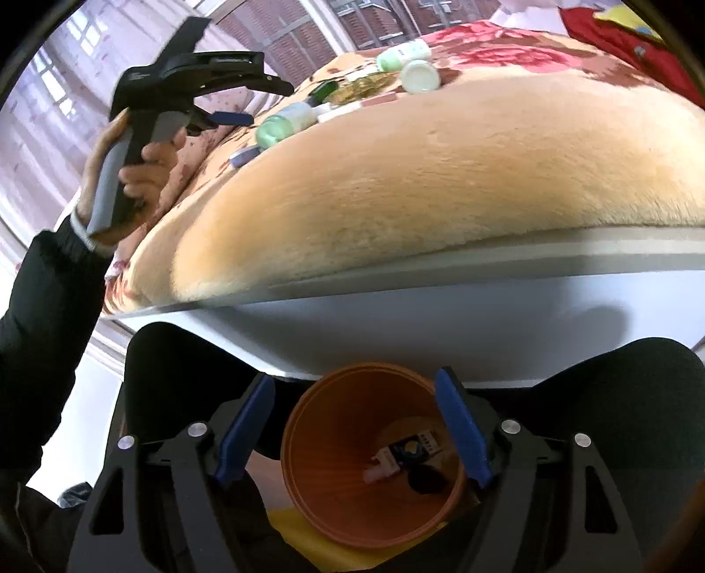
(1) Tell me the distance between the camera and the orange bin seen at (317, 462). [centimeters] Round it.
Solution: The camera is separated from the orange bin seen at (317, 462) by 35 centimeters.
(2) In this picture, how far from the camera is pixel (484, 282)? [centimeters] Round it.
Solution: The camera is separated from pixel (484, 282) by 16 centimeters.
(3) Guess how far pixel (446, 302) is from the lens. [centimeters] Round it.
Solution: The distance between the lens and pixel (446, 302) is 20 centimeters.
(4) How far back from the lens is pixel (311, 136)? [centimeters] Round it.
Solution: Pixel (311, 136) has a depth from the camera of 16 centimeters.
(5) Say the depth of pixel (312, 469). [centimeters] Round it.
Solution: The estimated depth of pixel (312, 469) from the camera is 33 centimeters.
(6) Which is closest to the camera between pixel (309, 324) and pixel (329, 466)?
Solution: Of pixel (329, 466) and pixel (309, 324), the one nearer the lens is pixel (309, 324).
